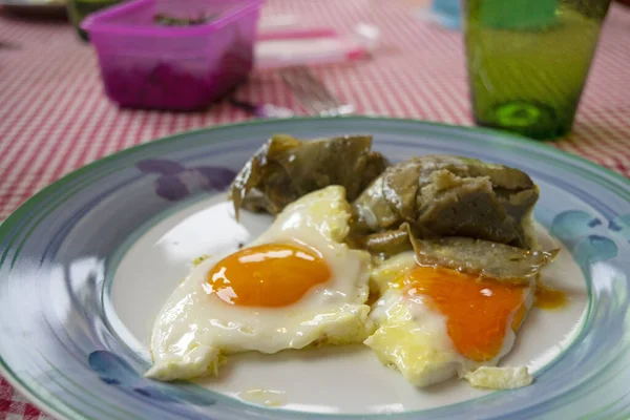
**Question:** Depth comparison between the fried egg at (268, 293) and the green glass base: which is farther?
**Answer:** the green glass base

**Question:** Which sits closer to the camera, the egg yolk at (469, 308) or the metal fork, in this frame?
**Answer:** the egg yolk

